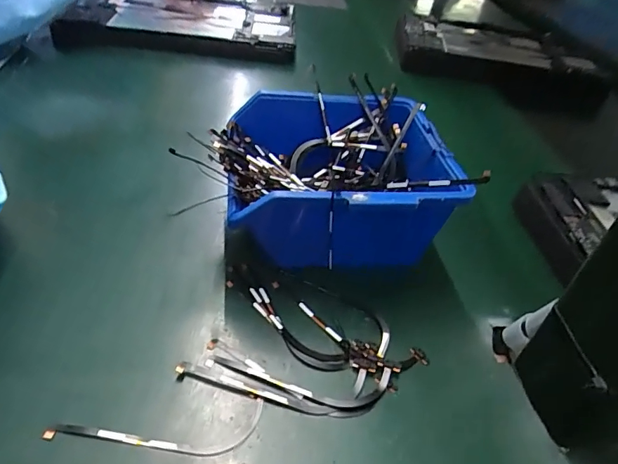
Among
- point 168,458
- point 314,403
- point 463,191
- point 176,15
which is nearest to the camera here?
point 168,458

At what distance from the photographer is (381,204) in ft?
0.714

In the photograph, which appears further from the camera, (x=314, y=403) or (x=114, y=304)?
(x=114, y=304)

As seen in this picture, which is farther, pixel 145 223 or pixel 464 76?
pixel 464 76

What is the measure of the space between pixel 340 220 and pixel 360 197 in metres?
0.017

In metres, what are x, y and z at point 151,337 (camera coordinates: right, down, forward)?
(-0.075, 0.050, 0.220)

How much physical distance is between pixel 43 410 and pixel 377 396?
5.45 inches

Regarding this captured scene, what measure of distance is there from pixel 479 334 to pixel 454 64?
402 mm

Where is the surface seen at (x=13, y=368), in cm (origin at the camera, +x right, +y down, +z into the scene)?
(-12.7, 5.9, 19.9)

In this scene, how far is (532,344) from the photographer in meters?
0.217

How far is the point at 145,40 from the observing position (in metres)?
0.482

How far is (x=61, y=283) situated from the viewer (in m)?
0.244

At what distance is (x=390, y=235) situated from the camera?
24.0 cm

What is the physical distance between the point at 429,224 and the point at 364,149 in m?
0.083

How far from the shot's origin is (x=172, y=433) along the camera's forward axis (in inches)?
7.27

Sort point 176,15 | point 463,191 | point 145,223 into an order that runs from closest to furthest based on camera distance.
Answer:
point 463,191, point 145,223, point 176,15

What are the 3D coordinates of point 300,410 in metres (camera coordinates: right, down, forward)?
(-0.004, 0.077, 0.199)

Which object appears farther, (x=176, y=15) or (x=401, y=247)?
(x=176, y=15)

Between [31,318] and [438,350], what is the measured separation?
0.654ft

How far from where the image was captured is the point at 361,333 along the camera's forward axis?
233 mm

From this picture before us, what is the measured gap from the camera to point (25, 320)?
22.2 centimetres

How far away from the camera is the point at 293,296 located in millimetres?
247

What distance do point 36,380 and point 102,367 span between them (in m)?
0.025
